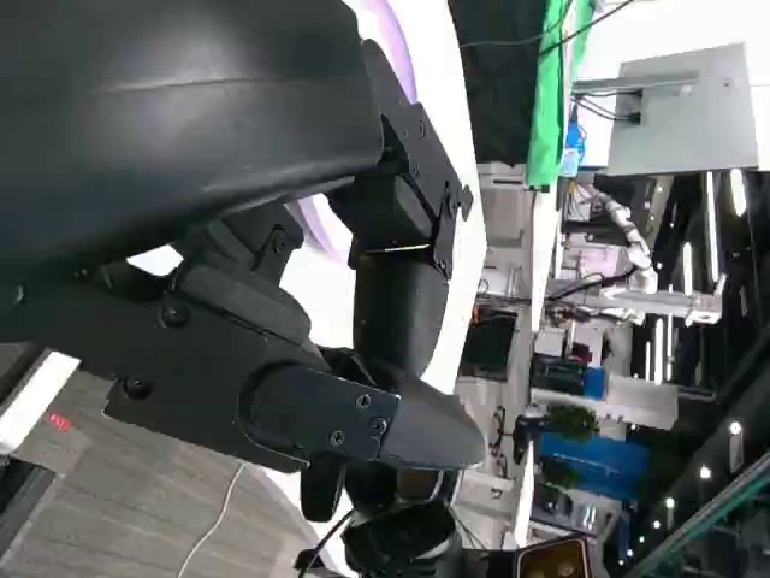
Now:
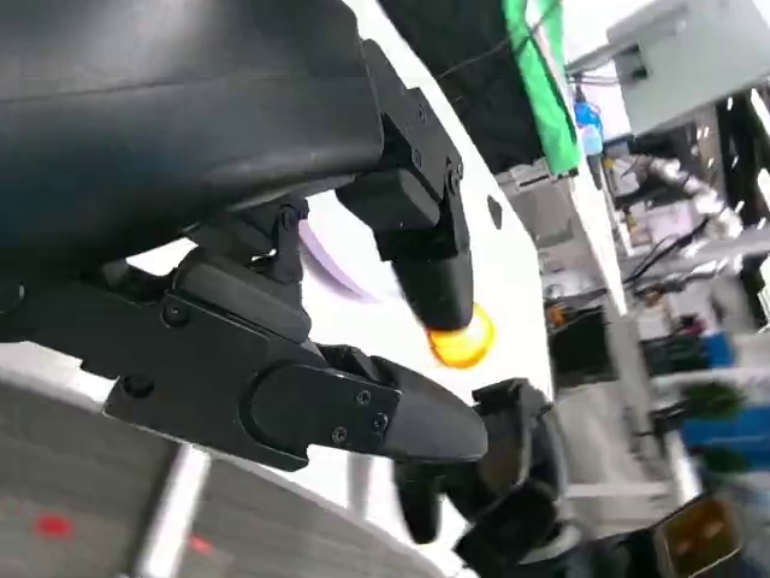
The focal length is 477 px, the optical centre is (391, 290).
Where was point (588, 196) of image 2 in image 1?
[547, 215]
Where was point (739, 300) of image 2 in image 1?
[626, 345]
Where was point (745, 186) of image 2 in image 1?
[670, 252]
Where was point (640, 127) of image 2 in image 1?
[616, 170]
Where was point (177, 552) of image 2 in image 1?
[32, 423]
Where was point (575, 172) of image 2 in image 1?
[546, 190]
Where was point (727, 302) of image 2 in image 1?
[616, 344]
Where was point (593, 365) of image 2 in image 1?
[489, 363]
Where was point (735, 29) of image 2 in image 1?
[726, 114]
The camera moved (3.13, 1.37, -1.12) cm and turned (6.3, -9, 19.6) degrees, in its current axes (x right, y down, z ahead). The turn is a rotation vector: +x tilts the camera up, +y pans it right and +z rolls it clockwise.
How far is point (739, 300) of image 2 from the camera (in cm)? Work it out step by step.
In image 1: (626, 345)
Lens distortion: small
With the camera's turn undone = (626, 345) rotated by (-6.3, 9, -19.6) degrees = (745, 301)
Disparity in x = 745 - 739 = 6 px, too small to triangulate
Depth by eye ~ 428.3 cm
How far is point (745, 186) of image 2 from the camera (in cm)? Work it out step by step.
In image 1: (670, 252)
Lens distortion: small
With the camera's turn undone = (670, 252) rotated by (-6.3, 9, -19.6) degrees = (751, 189)
Disparity in x = 751 - 745 = 6 px, too small to triangulate
Depth by eye ~ 376.9 cm
